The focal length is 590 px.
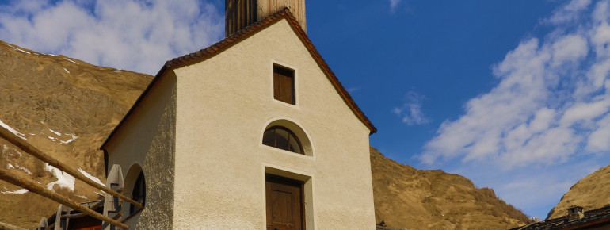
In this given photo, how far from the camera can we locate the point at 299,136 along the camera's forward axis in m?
15.8

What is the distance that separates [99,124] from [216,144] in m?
52.9

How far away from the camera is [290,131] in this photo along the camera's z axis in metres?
15.8

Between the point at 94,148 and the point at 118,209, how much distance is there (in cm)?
4549

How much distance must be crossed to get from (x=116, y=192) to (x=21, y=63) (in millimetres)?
60065

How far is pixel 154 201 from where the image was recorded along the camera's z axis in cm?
1338

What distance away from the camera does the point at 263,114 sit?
15.0 metres

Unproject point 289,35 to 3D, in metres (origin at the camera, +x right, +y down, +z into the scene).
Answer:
(-0.44, -2.29, 16.84)

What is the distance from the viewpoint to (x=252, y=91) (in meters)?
15.0

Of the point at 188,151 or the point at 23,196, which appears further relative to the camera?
the point at 23,196

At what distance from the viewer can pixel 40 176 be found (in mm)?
48625

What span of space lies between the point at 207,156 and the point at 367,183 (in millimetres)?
5140

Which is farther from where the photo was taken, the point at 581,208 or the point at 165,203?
the point at 581,208

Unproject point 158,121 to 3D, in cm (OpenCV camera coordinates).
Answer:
(-353, 16, 1419)

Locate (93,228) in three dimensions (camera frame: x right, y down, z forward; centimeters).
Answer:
(-666, 355, 1844)

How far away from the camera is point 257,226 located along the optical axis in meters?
13.7

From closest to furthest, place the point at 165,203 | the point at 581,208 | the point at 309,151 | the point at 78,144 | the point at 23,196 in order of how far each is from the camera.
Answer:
the point at 165,203, the point at 309,151, the point at 581,208, the point at 23,196, the point at 78,144

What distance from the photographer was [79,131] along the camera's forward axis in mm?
60094

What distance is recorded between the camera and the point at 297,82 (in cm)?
1630

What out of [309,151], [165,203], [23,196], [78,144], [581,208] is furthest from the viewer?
[78,144]

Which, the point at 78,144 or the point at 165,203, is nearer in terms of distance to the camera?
the point at 165,203

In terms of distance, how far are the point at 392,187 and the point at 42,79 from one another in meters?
40.4

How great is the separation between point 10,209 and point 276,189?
35169mm
